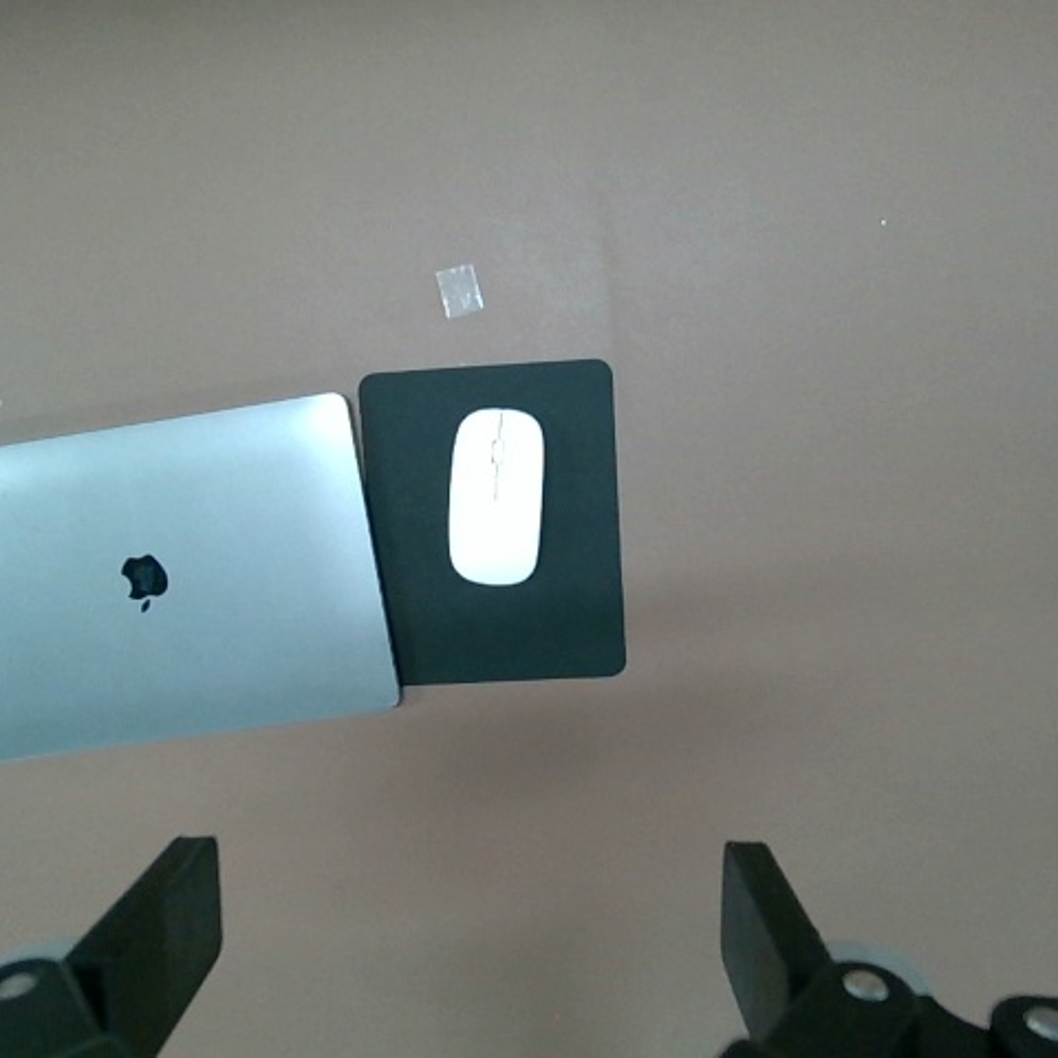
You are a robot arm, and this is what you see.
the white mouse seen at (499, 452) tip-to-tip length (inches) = 4.4
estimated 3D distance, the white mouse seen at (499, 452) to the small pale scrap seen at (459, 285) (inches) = 4.3
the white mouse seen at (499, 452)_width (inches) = 2.3
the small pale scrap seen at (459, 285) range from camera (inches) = 21.1
